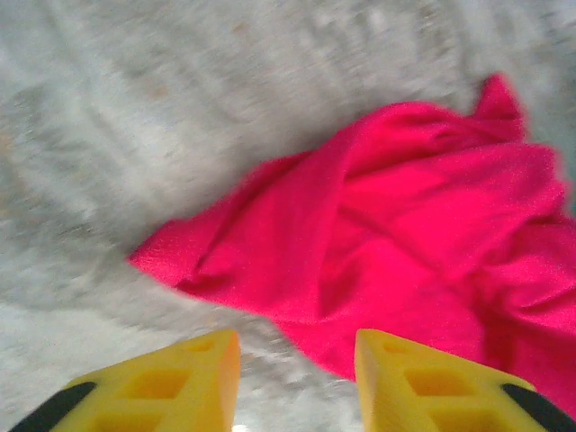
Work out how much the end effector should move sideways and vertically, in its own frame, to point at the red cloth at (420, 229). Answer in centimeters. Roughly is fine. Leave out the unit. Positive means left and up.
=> [-9, -5]
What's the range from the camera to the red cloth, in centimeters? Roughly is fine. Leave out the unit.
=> 26
